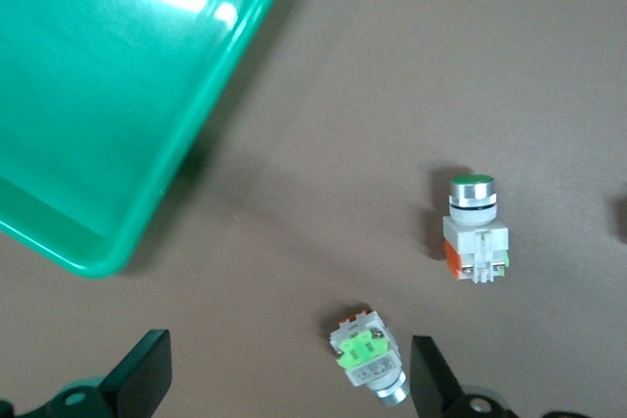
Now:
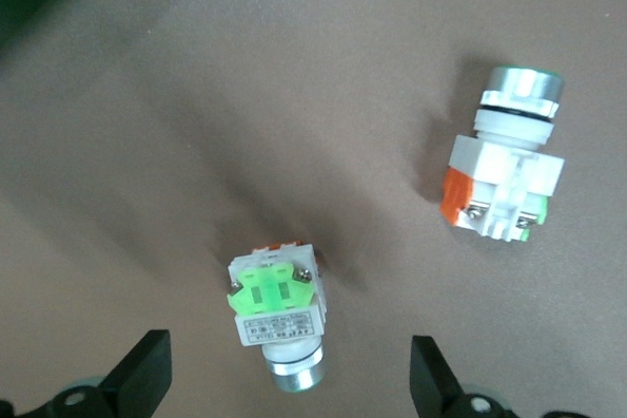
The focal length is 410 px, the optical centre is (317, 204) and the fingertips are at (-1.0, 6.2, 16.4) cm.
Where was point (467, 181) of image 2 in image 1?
[456, 255]
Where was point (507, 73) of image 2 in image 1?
[459, 187]
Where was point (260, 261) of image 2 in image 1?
[348, 332]
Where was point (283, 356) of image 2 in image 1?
[382, 385]
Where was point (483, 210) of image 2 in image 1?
[471, 268]
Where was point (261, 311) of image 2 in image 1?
[360, 363]
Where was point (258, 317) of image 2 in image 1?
[359, 367]
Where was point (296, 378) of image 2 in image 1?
[394, 395]
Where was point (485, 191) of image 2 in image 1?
[468, 258]
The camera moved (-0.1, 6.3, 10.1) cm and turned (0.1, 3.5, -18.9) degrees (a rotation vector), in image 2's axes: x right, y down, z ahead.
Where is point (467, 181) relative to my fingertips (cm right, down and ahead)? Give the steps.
Same point in image 1: (456, 255)
Lens distortion: small
Without the rotation = (456, 255) rotated by (-0.1, -3.5, 18.9) degrees = (406, 292)
Parallax in y = 292 − 181 = 111 px
Pixels from centre = 292 − 204 = 88 px
Depth = (focal length × move down − pixels from centre × move ahead) / parallax = (410 × 6.3 − 88 × 10.1) / 111 = (2583 − 888.8) / 111 = 1694.2 / 111 = 15.3 cm
Right of the camera = (x − centre x) × depth / focal length = (467 − 317) × 15.3 / 410 = 5.6 cm
Down from the camera = (y − centre y) × depth / focal length = (181 − 204) × 15.3 / 410 = -0.9 cm
Offset = (right, down, depth) − fingertips = (5.6, -0.9, 15.3) − (-1.0, 6.2, 16.4) = (6.6, -7.1, -1.1) cm
If I closed now, would that point be between the fingertips? no
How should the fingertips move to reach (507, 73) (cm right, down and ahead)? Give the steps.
Same point in image 1: (459, 187)
Lens distortion: small
Without the rotation = (459, 187) rotated by (-0.1, -3.5, 18.9) degrees = (430, 230)
Parallax in y = 230 − 73 = 157 px
Pixels from centre = 230 − 204 = 26 px
Depth = (focal length × move down − pixels from centre × move ahead) / parallax = (410 × 6.3 − 26 × 10.1) / 157 = (2583 − 262.6) / 157 = 2320.4 / 157 = 14.8 cm
Right of the camera = (x − centre x) × depth / focal length = (507 − 317) × 14.8 / 410 = 6.9 cm
Down from the camera = (y − centre y) × depth / focal length = (73 − 204) × 14.8 / 410 = -4.7 cm
Offset = (right, down, depth) − fingertips = (6.9, -4.7, 14.8) − (-1.0, 6.2, 16.4) = (7.9, -10.9, -1.6) cm
If I closed now, would that point be between the fingertips? no
